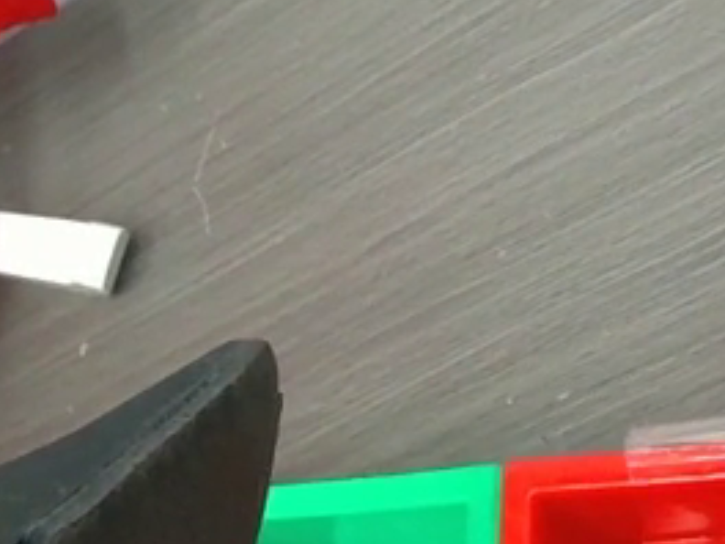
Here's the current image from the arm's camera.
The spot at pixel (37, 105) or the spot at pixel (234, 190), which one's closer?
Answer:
The spot at pixel (234, 190).
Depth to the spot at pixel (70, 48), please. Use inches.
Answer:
25.8 in.
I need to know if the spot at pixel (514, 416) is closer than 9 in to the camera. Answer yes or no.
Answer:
No.
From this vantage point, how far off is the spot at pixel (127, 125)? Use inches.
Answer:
23.9 in.
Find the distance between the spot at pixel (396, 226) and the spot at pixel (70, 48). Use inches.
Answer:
10.1 in.
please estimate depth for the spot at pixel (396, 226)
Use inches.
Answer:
19.1 in.
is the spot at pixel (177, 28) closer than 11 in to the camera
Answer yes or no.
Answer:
No.
